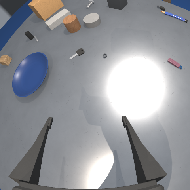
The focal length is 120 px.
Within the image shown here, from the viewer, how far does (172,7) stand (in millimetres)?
293

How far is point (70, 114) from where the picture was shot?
0.266m

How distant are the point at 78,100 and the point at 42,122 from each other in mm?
110

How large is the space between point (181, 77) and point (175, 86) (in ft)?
0.099

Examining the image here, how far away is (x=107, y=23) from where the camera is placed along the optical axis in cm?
32.5

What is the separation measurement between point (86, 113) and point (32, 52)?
0.981 feet

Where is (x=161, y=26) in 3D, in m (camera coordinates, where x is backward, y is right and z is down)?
(-0.279, 0.196, -0.198)

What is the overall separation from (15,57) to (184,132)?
592 mm

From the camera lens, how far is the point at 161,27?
0.278 metres

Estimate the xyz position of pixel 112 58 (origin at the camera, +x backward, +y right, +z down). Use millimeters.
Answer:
(-283, 44, -88)

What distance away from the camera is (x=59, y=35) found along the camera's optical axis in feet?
1.188

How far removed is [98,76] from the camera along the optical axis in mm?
278

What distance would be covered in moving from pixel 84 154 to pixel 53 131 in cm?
9.1

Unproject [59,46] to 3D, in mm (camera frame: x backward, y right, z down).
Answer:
(-344, -108, -152)

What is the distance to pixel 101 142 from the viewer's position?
232mm

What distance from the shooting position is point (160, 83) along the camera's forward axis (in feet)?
0.778

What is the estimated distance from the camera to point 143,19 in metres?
0.300
